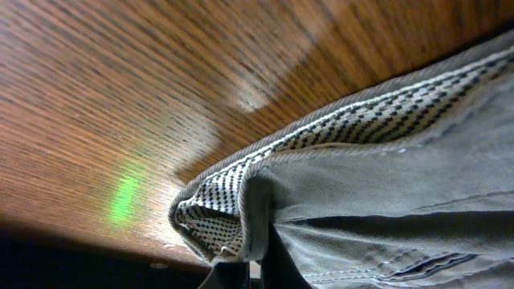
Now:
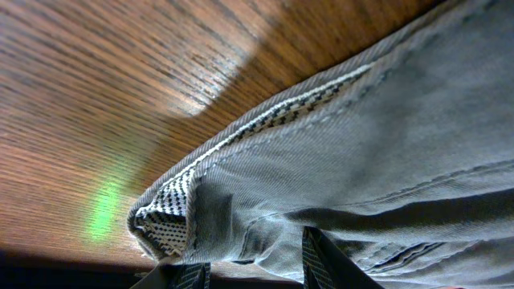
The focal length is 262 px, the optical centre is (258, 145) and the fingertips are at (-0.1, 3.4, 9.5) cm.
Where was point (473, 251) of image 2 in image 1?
[497, 271]
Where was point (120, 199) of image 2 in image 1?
[162, 188]
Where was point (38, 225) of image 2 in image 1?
[76, 206]
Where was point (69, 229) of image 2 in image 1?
[103, 214]
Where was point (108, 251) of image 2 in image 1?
[133, 239]
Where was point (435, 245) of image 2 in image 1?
[461, 260]
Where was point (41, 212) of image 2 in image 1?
[83, 194]
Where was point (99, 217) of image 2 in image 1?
[135, 205]
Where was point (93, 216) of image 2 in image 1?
[130, 203]
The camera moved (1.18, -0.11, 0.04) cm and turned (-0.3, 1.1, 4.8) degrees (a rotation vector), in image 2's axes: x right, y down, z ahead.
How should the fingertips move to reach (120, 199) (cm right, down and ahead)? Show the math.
Same point in image 1: (162, 188)
Lens distortion: small
Without the rotation = (162, 188) rotated by (0.3, -1.1, -4.8) degrees = (160, 195)
Parallax in x = 160 - 120 = 40 px
Pixels from centre = 160 - 258 = -98 px
Depth = (focal length * move right - pixels from centre * move ahead) / parallax = (262 * 1.18 - (-98) * 0.04) / 40 = (309.16 - (-3.92)) / 40 = 313.08 / 40 = 7.8 cm
Right of the camera = (x - centre x) * depth / focal length = (120 - 258) * 7.8 / 262 = -4.1 cm
Down from the camera = (y - centre y) * depth / focal length = (199 - 145) * 7.8 / 262 = 1.6 cm
From the fingertips = (right, down, depth) - fingertips = (-4.1, 1.6, 7.8) - (-0.1, 3.4, 9.5) = (-4.0, -1.8, -1.7) cm
Between the fingers? no
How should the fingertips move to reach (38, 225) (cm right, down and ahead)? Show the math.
Same point in image 1: (76, 206)
Lens distortion: small
Without the rotation = (76, 206) rotated by (0.3, -1.1, -4.8) degrees = (74, 221)
Parallax in x = 74 - 38 = 36 px
Pixels from centre = 74 - 258 = -184 px
Depth = (focal length * move right - pixels from centre * move ahead) / parallax = (262 * 1.18 - (-184) * 0.04) / 36 = (309.16 - (-7.36)) / 36 = 316.52 / 36 = 8.8 cm
Right of the camera = (x - centre x) * depth / focal length = (38 - 258) * 8.8 / 262 = -7.4 cm
Down from the camera = (y - centre y) * depth / focal length = (225 - 145) * 8.8 / 262 = 2.7 cm
From the fingertips = (right, down, depth) - fingertips = (-7.4, 2.7, 8.8) - (-0.1, 3.4, 9.5) = (-7.3, -0.7, -0.7) cm
Between the fingers? no
